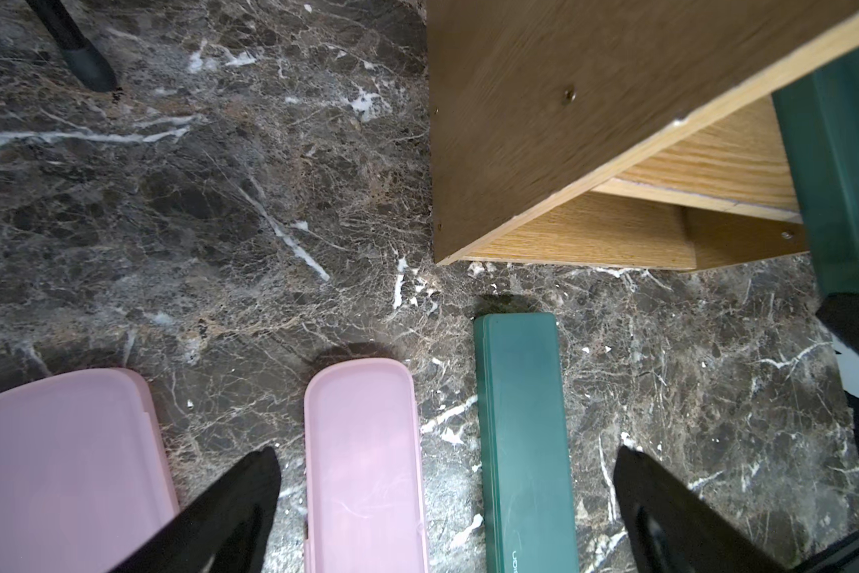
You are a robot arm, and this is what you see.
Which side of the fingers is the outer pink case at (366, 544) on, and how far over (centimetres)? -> 5.5 cm left
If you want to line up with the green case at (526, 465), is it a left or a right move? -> right
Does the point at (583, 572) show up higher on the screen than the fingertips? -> no
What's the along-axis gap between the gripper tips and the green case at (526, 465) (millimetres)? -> 106 mm
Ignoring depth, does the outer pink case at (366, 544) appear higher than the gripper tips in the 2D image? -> no
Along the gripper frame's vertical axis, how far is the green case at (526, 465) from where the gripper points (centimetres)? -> 14.8 cm down
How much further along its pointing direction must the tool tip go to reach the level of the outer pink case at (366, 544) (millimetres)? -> 57 mm
